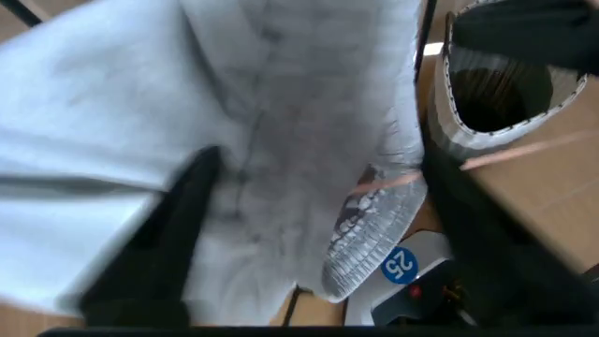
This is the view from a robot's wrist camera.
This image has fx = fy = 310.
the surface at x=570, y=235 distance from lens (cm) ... 103.8
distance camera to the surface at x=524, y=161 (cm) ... 114.6
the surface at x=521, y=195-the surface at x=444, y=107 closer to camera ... surface at x=444, y=107
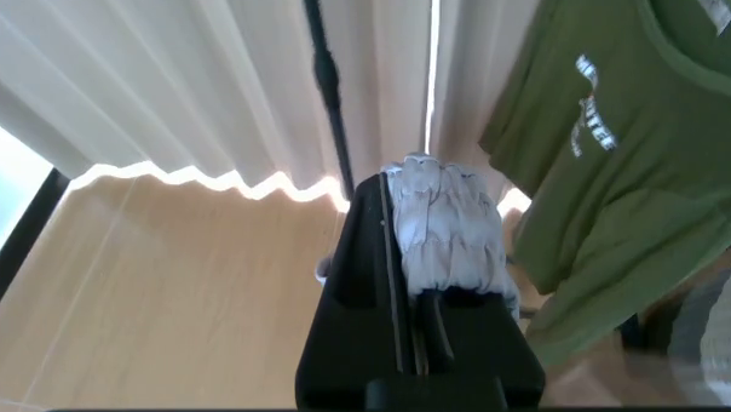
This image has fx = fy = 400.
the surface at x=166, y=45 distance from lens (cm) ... 83.7
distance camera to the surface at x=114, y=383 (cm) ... 116.6
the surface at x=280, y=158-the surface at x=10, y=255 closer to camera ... surface at x=280, y=158
